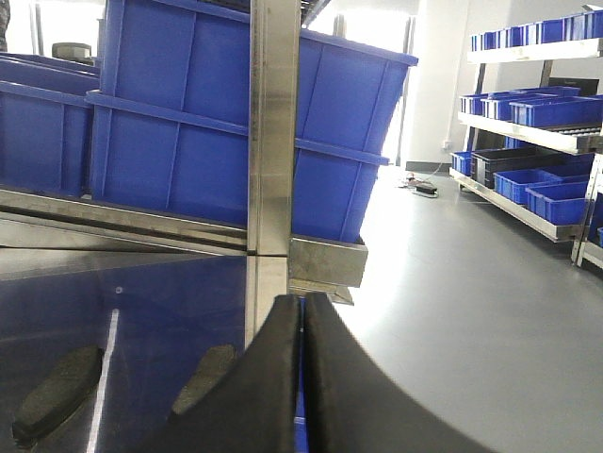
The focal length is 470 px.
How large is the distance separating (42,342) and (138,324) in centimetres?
8.5

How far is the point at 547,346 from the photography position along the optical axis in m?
2.13

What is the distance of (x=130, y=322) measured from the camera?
0.48m

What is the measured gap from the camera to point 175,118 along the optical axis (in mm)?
696

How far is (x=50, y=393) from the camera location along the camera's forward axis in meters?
0.36

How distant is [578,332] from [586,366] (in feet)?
0.98

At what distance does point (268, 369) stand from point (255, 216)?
59.0 cm

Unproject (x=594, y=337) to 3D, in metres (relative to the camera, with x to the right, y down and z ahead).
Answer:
(1.389, 0.593, 2.211)

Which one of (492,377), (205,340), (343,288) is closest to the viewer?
(205,340)

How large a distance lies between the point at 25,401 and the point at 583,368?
220.8 cm

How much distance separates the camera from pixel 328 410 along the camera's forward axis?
0.07 metres

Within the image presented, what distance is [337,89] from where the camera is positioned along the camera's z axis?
0.71 meters

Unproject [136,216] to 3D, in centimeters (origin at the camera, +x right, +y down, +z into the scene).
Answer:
(-24.9, 0.7, 70.6)

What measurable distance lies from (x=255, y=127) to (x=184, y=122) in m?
0.14

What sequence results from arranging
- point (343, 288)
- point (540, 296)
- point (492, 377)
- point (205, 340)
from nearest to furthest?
point (205, 340) < point (343, 288) < point (492, 377) < point (540, 296)

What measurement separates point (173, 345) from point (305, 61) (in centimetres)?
43.7

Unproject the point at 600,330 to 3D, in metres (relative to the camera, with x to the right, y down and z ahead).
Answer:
(1.452, 0.577, 2.267)

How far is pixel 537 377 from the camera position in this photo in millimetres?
1910

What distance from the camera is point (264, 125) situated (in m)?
0.63

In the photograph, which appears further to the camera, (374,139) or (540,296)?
(540,296)

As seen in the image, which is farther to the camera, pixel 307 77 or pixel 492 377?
pixel 492 377

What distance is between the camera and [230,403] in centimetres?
7.1

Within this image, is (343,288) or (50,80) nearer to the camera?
(343,288)
